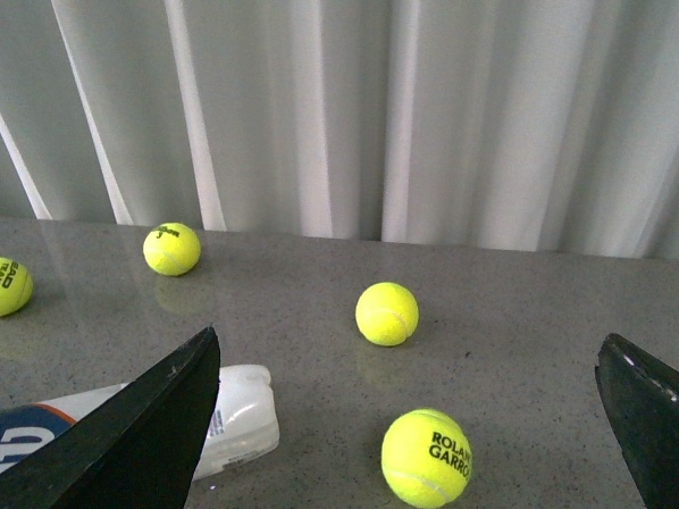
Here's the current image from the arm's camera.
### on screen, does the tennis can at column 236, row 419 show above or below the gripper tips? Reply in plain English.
The tennis can at column 236, row 419 appears below the gripper tips in the photo.

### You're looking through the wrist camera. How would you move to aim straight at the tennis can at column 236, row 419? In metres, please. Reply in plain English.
Needs 0.107 metres left and 0.224 metres down to point at the tennis can at column 236, row 419.

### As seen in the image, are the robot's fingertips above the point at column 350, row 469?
Yes.

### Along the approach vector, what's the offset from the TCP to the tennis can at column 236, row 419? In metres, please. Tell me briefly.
Close to 0.156 metres.

